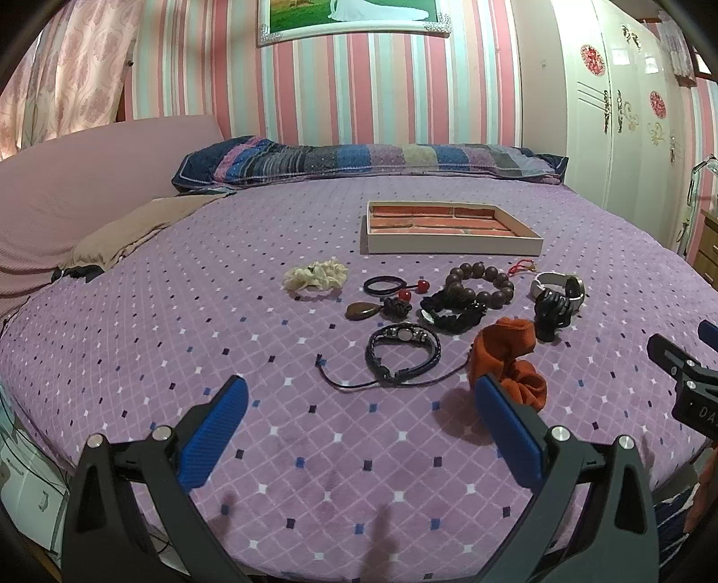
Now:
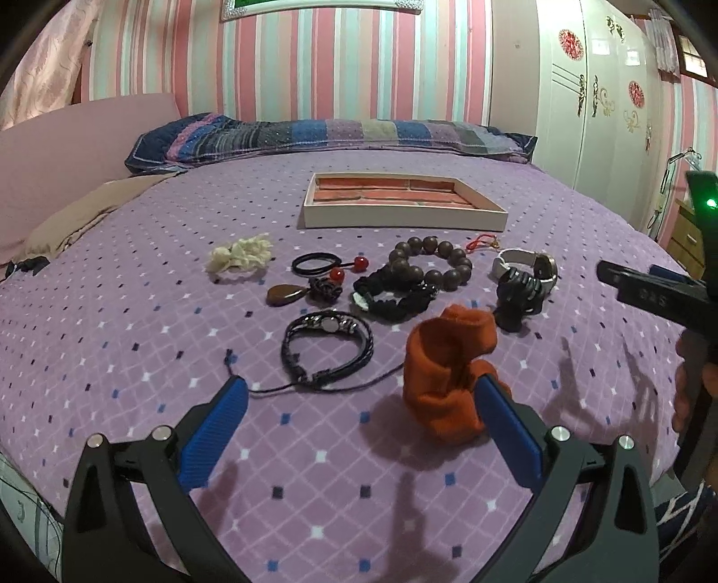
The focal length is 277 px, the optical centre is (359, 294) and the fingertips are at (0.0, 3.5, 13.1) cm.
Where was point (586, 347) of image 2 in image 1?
[608, 354]
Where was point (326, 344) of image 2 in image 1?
[402, 350]
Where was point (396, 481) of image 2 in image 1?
[460, 453]
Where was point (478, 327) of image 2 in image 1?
[523, 331]
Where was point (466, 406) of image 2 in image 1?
[514, 389]
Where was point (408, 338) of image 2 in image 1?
[475, 339]
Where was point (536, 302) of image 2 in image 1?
[566, 317]
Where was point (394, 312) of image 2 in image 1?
[454, 325]
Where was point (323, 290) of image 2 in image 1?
[397, 308]
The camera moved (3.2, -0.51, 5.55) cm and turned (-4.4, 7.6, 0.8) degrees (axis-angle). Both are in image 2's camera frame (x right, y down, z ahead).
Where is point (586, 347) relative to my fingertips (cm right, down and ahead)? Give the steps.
Match in image 1: (608, 354)
Lens distortion: too large to triangulate
Depth by eye ≈ 19.9 cm
Right of the camera ≈ 22.2 cm
Down from the camera ≈ 5.2 cm
From the fingertips = (right, down, depth) − fingertips = (22.2, 5.2, 19.9) − (0.0, 3.5, 13.1) = (22.2, 1.7, 6.8) cm
If I closed now, would that point be between the fingertips? no
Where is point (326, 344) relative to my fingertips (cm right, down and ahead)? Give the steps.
Match in image 1: (402, 350)
Lens distortion: small
Corrected for the turn = (402, 350) rotated by (4.4, -7.6, -0.8) degrees = (365, 327)
Disparity in x = 365 − 326 = 39 px
Pixels from centre = 365 − 359 = 6 px
Depth = (focal length × move right − pixels from centre × move ahead) / disparity = (277 × 3.2 − 6 × 5.55) / 39 = (886.4 − 33.3) / 39 = 853.1 / 39 = 21.9 cm
Right of the camera = (x − centre x) × depth / focal length = (326 − 359) × 21.9 / 277 = -2.6 cm
Down from the camera = (y − centre y) × depth / focal length = (344 − 294) × 21.9 / 277 = 4.0 cm
From the fingertips = (right, down, depth) − fingertips = (-2.6, 4.0, 21.9) − (0.0, 3.5, 13.1) = (-2.6, 0.5, 8.8) cm
If I closed now, would that point be between the fingertips? no
